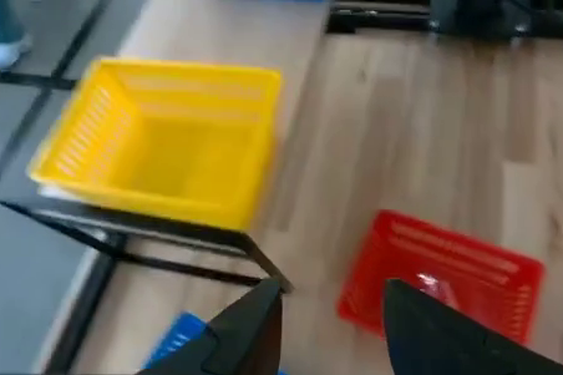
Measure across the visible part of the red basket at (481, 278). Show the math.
True size ≈ 16.1 cm
Opposite edges: (356, 262), (530, 322)
Size in pixels = √((530 - 356)² + (322 - 262)²) = 184 px
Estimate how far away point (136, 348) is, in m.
0.419
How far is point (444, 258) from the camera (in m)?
0.406
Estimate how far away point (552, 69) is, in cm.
50.6
